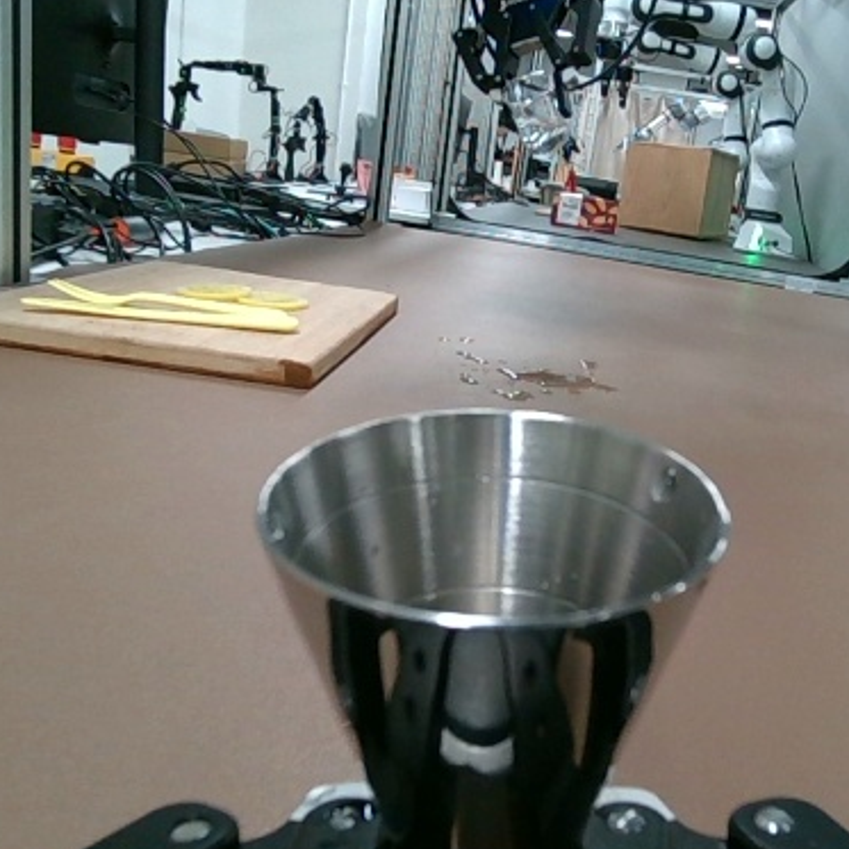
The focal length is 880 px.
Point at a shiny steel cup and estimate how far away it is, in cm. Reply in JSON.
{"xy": [492, 570], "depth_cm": 12.1}
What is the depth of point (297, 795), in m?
0.210
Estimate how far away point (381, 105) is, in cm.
177.4
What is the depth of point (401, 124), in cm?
180.9
